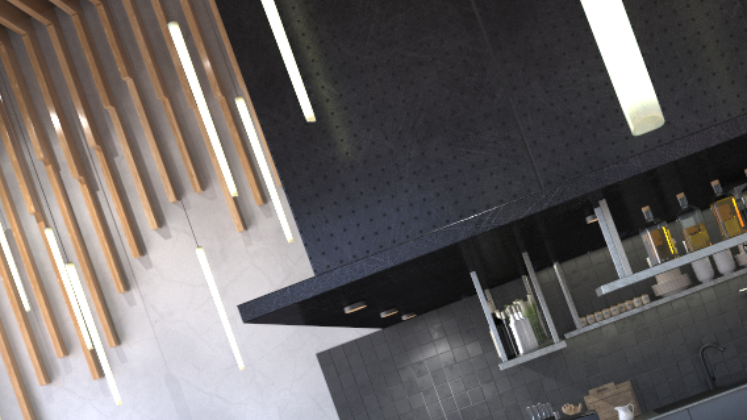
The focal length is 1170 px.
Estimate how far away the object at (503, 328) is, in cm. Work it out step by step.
Edges: (500, 309), (514, 352)
Actual size ≈ 27.7 cm
Apparent size = √((514 - 500)² + (352 - 309)²) = 45 px
Distance from the camera = focal length · actual size / apparent size = 1170 · 27.7 / 45 = 720.2 cm
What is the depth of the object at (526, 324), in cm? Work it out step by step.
Edges: (516, 302), (532, 351)
Actual size ≈ 33.2 cm
Apparent size = √((532 - 516)² + (351 - 302)²) = 52 px
Distance from the camera = focal length · actual size / apparent size = 1170 · 33.2 / 52 = 747.0 cm
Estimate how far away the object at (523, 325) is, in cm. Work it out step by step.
Edges: (516, 302), (530, 352)
Actual size ≈ 33.5 cm
Apparent size = √((530 - 516)² + (352 - 302)²) = 52 px
Distance from the camera = focal length · actual size / apparent size = 1170 · 33.5 / 52 = 753.8 cm
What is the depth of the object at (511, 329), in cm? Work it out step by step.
Edges: (506, 311), (516, 354)
Actual size ≈ 30.1 cm
Apparent size = √((516 - 506)² + (354 - 311)²) = 44 px
Distance from the camera = focal length · actual size / apparent size = 1170 · 30.1 / 44 = 800.4 cm
